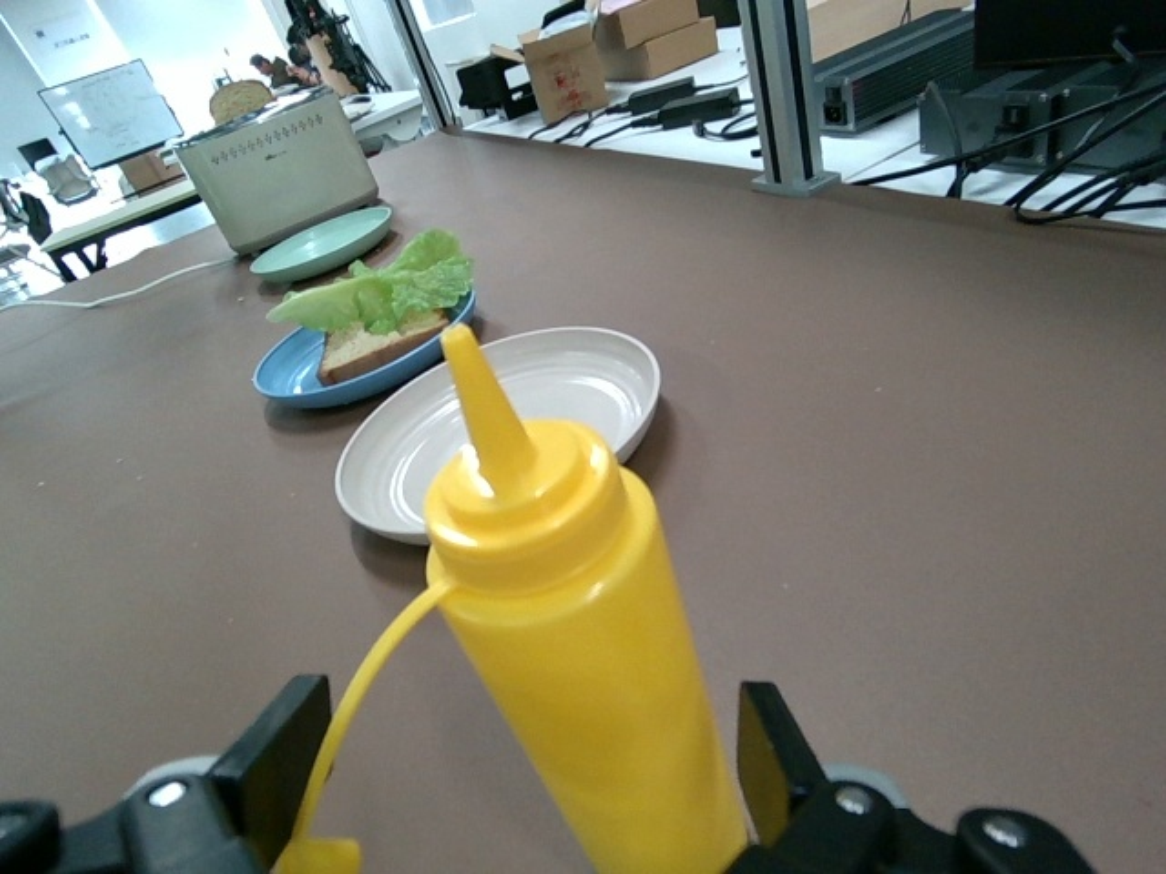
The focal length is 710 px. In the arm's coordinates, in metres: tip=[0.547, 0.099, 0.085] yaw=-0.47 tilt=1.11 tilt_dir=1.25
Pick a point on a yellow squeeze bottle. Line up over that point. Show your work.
Yellow squeeze bottle: at (560, 605)
Spot straight below the gripper: (541, 696)
Offset right in the image ≈ 0.018 m
Offset up in the image ≈ -0.011 m (as if seen from straight overhead; perspective puts the point's pixel above the landing spot)
Image right, in the arm's axes = (cos(yaw), sin(yaw)) = (cos(-0.47), sin(-0.47)) = (0.892, -0.453)
Image up, in the arm's axes = (-sin(yaw), cos(yaw)) = (0.453, 0.892)
Move = offset right · image right + offset up · image up = 0.018 · (0.892, -0.453) + (-0.011) · (0.453, 0.892) = (0.011, -0.018) m
New position = tip + move = (0.547, 0.099) + (0.011, -0.018) = (0.558, 0.081) m
Length of the move = √(0.011² + (-0.018)²) = 0.021 m
Lined up before the move (within 0.02 m)? 0.021 ≥ 0.02, so no
